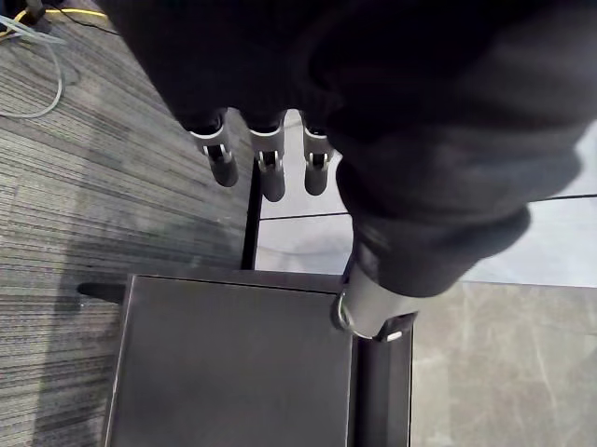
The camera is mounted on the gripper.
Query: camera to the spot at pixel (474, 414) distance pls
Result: Roughly 16.0 cm.
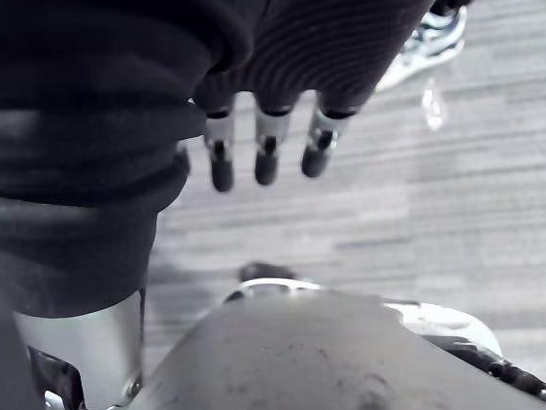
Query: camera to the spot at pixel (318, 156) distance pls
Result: Roughly 17.6 cm.
